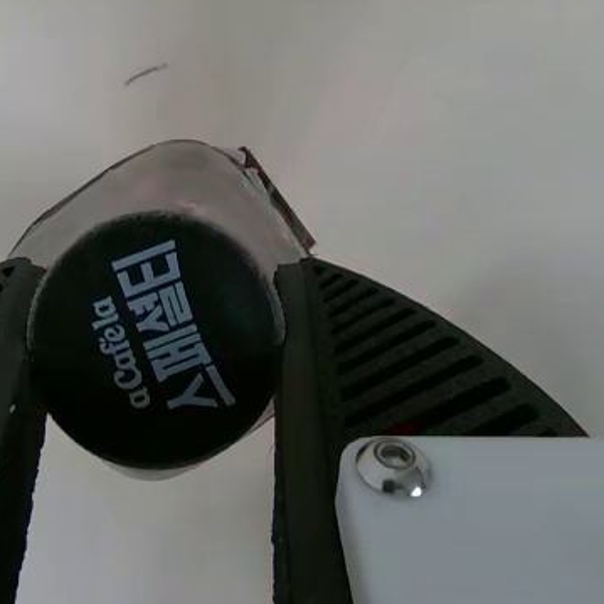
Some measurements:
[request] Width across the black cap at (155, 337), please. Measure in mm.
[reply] The physical width of the black cap at (155, 337) comes out to 39 mm.
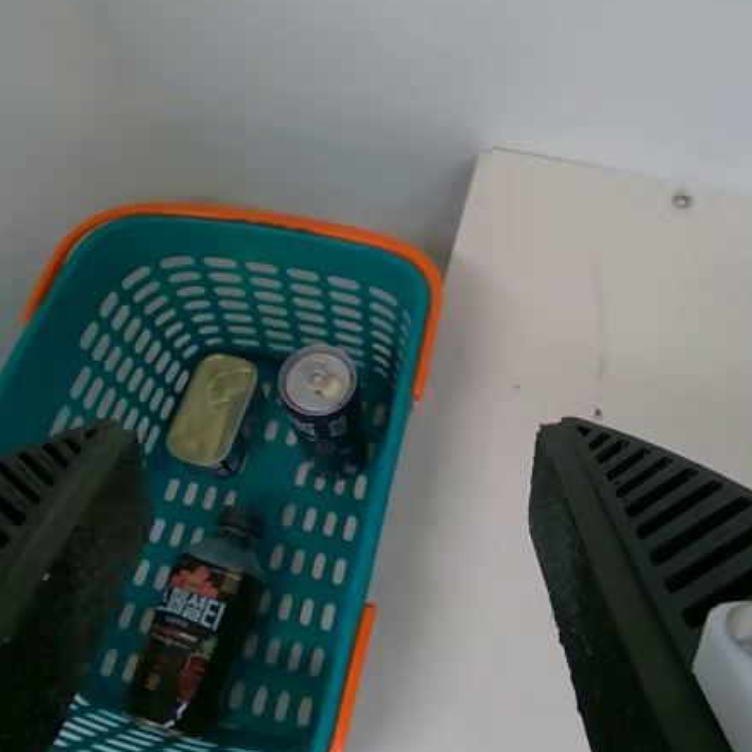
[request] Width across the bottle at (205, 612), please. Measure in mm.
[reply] The physical width of the bottle at (205, 612) comes out to 68 mm.
